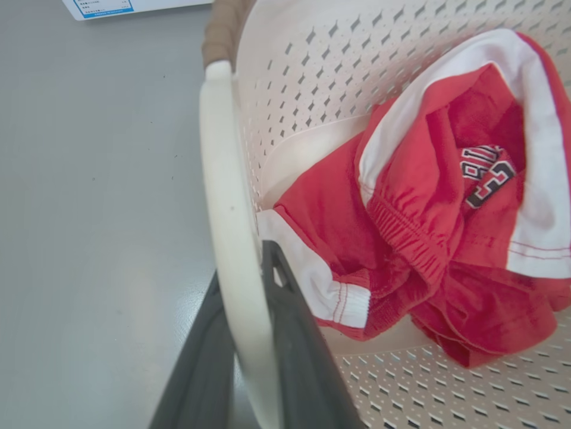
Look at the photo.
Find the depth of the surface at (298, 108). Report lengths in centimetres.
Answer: Approx. 18.4 cm
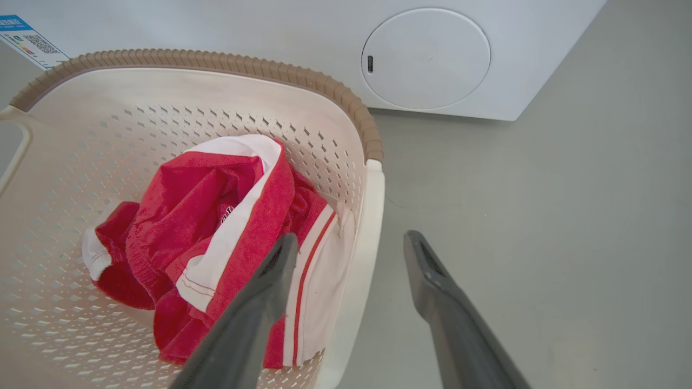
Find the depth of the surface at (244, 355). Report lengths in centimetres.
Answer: Approx. 6.4 cm
